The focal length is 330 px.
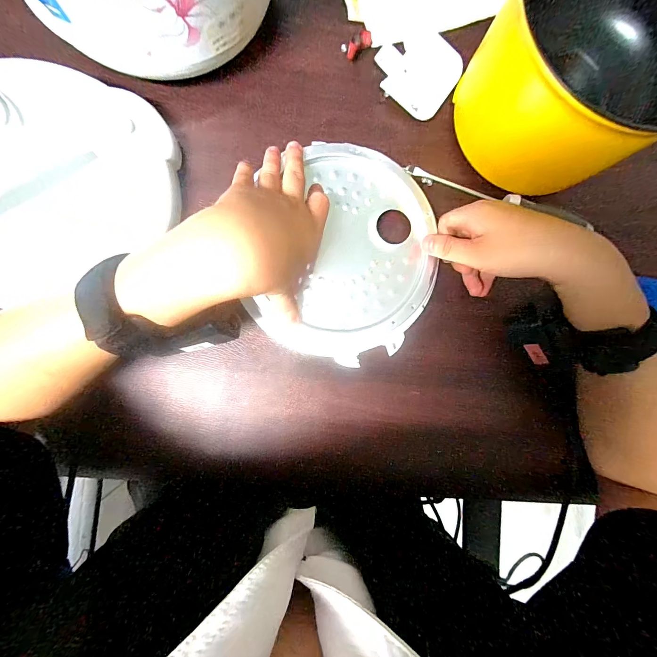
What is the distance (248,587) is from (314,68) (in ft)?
1.368

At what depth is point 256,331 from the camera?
0.308 meters

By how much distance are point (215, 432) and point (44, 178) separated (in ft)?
0.837

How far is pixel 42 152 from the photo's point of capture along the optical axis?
10.26 inches

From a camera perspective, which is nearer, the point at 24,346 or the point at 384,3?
the point at 24,346

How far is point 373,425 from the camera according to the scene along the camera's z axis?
0.320m

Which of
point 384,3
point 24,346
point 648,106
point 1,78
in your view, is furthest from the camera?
point 384,3

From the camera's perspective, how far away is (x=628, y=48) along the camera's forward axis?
28.3 centimetres

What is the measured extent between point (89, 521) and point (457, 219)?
1.721 feet

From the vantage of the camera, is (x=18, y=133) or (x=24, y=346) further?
(x=18, y=133)

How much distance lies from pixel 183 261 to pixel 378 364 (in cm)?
20.2

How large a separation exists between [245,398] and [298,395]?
5.0cm

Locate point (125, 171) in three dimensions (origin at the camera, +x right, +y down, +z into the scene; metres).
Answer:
(-0.174, -0.134, 0.279)

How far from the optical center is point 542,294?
287 millimetres

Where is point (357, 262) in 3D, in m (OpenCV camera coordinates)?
(0.027, -0.063, 0.310)

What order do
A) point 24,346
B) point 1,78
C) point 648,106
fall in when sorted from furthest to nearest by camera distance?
point 648,106, point 1,78, point 24,346

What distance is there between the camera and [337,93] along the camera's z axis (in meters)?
0.322

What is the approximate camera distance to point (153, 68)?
0.269 metres

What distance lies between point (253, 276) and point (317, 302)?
0.118 m

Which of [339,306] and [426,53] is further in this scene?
[426,53]

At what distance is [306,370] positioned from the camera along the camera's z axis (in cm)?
31.1

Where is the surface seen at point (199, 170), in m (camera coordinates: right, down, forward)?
(-0.126, -0.154, 0.317)

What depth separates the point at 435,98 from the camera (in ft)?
1.080
